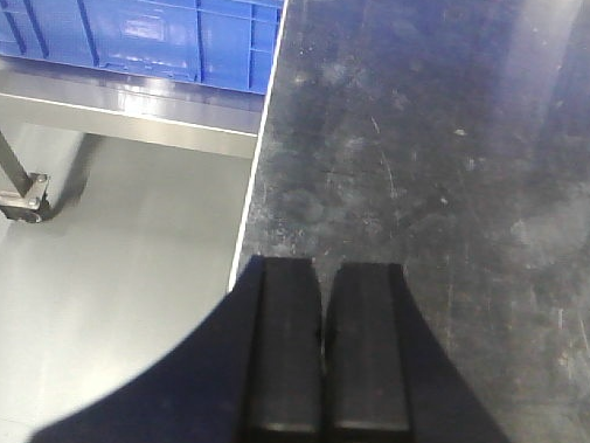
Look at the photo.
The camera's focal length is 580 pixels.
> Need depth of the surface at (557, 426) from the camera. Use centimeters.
21.1 centimeters
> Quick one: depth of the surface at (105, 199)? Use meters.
1.148 meters
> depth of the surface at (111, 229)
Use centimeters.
111.8 centimeters
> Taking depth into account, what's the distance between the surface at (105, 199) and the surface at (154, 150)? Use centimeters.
14.5 centimeters
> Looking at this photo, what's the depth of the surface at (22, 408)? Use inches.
37.9 inches
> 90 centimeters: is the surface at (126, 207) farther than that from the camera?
Yes
